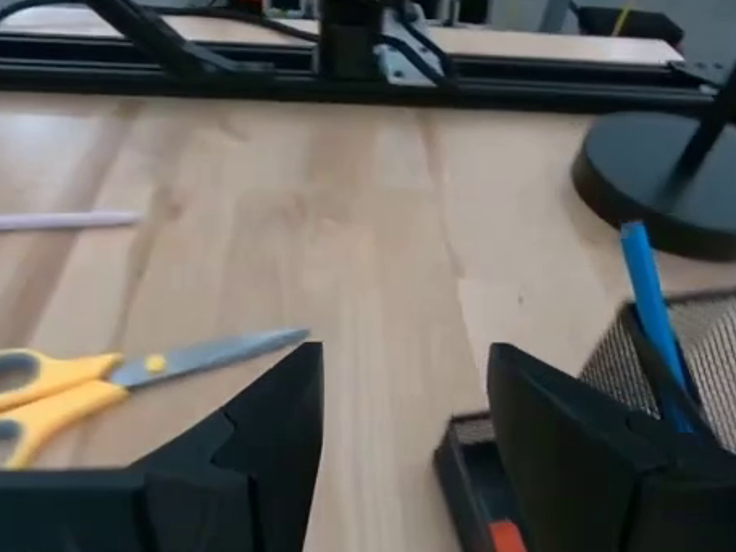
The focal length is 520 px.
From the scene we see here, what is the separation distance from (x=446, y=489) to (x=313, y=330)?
10.8 cm

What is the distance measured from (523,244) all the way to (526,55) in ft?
0.86

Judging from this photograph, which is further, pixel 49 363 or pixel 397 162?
pixel 397 162

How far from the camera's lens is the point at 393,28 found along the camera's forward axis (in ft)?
1.49

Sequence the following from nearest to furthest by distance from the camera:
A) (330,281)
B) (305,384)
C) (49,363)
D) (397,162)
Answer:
(305,384) → (49,363) → (330,281) → (397,162)

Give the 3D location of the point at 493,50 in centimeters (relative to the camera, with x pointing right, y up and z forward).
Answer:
(13.0, 23.4, 54.3)

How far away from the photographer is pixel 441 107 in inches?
18.55

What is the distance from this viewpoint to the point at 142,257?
31.2 cm

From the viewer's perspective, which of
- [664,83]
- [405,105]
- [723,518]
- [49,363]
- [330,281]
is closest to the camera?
[723,518]

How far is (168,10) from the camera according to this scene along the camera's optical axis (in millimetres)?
561

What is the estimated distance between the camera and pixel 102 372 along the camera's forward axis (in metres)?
0.25

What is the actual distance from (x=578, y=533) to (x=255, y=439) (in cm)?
4.6

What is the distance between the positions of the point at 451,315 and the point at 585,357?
0.08 meters

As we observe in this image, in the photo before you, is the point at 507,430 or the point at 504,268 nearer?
the point at 507,430

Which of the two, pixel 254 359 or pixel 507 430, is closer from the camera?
pixel 507 430

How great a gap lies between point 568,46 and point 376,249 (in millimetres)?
396

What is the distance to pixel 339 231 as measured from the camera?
0.34 m

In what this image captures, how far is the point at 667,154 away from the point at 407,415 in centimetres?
29.3

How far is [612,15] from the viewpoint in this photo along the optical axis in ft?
7.35

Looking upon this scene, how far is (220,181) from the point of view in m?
0.37

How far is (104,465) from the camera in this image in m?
0.23

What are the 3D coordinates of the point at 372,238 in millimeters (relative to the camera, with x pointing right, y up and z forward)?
(2, 25, 342)

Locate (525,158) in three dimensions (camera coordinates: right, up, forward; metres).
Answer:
(0.127, 0.095, 0.424)
